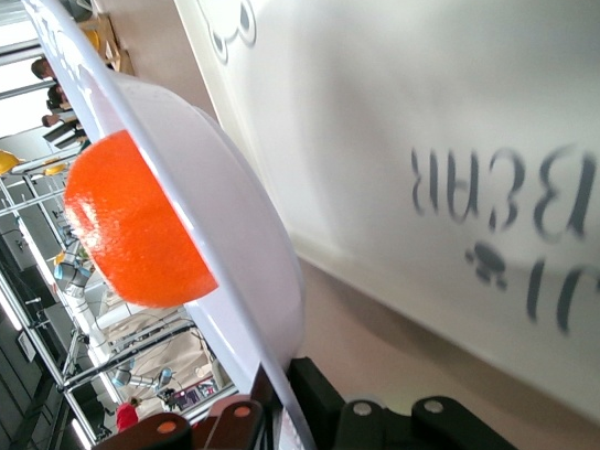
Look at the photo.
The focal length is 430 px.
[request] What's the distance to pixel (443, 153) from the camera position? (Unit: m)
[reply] 0.162
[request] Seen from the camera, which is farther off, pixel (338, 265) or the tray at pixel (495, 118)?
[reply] pixel (338, 265)
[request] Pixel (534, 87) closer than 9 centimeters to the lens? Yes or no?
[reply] no
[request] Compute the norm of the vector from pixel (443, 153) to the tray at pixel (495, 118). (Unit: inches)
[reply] 1.2
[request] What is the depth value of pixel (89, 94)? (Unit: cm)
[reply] 18.0
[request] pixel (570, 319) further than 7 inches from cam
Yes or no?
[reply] no
